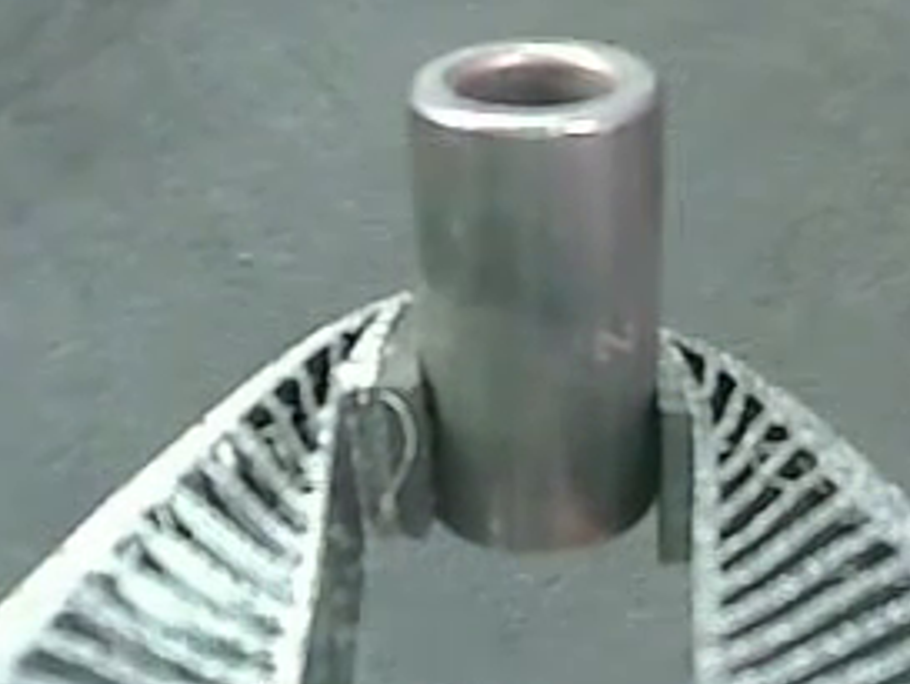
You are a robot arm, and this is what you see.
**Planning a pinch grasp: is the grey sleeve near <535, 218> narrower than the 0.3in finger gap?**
no

